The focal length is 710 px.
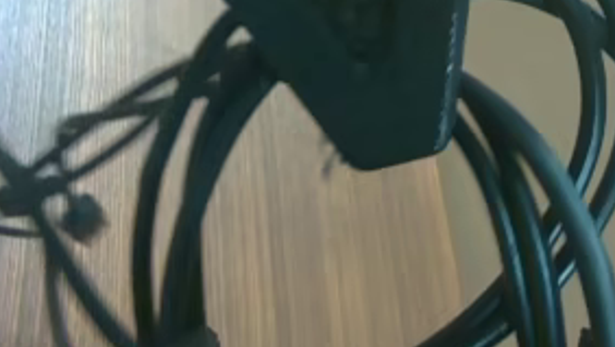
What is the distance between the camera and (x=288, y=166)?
560 millimetres

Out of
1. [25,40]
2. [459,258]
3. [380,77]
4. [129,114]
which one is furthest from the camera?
[459,258]

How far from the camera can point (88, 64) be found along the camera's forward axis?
1.514 feet

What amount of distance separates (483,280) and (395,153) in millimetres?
591

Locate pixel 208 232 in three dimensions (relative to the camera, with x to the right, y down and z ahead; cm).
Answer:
(-6.2, 3.7, 48.4)

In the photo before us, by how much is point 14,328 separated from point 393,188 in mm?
354

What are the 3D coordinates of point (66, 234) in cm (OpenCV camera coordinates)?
(-12.9, 3.2, 41.5)

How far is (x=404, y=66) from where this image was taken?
9.6 cm

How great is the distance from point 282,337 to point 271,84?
1.351 ft

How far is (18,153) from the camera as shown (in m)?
0.411

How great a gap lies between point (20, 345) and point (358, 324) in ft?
0.830

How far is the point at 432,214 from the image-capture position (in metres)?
0.680

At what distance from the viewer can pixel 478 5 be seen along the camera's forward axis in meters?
0.728

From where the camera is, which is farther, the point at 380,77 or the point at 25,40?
the point at 25,40

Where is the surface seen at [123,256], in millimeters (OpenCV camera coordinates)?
(-104, 47, 436)

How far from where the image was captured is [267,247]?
1.693 ft

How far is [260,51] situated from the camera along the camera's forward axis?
99 millimetres

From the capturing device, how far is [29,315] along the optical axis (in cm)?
38.8

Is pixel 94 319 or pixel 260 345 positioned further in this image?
pixel 260 345

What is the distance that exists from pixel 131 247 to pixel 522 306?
0.372 metres

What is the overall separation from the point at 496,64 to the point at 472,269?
207 mm

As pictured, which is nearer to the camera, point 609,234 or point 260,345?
point 260,345

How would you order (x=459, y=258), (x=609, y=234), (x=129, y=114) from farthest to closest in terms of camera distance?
(x=459, y=258) > (x=609, y=234) > (x=129, y=114)
